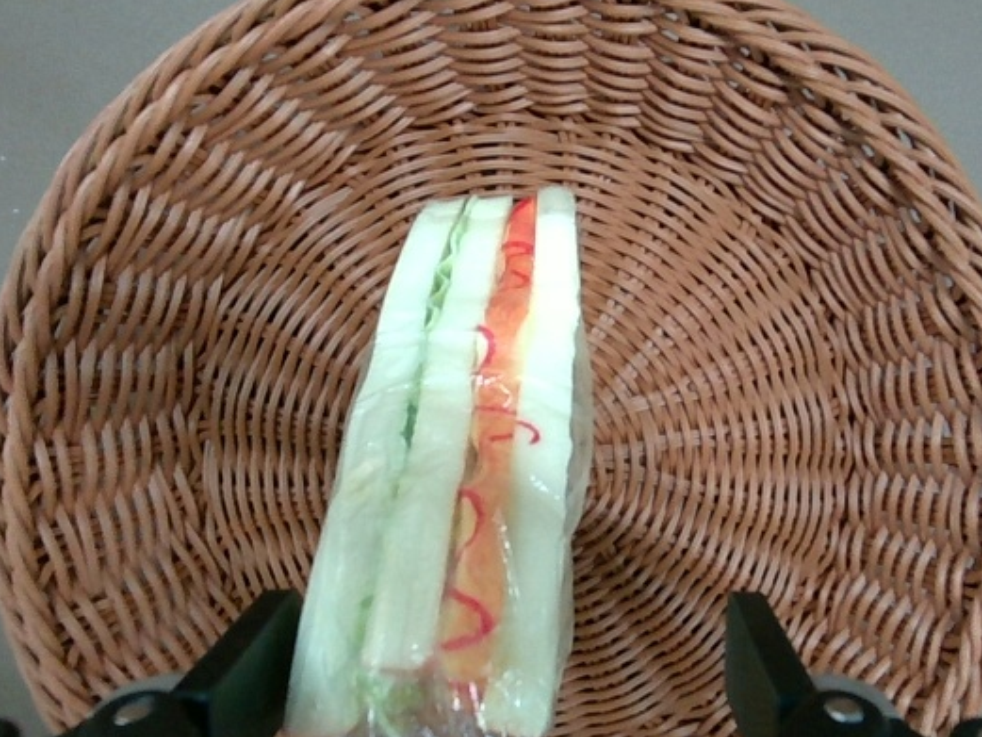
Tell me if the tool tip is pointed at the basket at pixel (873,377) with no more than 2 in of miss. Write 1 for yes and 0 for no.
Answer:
0
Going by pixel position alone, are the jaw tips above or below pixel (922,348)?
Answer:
The jaw tips appear below pixel (922,348) in the shot.
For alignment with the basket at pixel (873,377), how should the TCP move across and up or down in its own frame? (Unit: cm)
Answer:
It's 10.8 cm to the right and 3.8 cm up in the gripper's frame.
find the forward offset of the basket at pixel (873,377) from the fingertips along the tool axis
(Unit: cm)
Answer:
Estimated 7.6 cm.
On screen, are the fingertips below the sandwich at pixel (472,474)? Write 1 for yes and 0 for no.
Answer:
1.
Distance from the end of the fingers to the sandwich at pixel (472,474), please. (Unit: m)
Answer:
approx 0.036 m
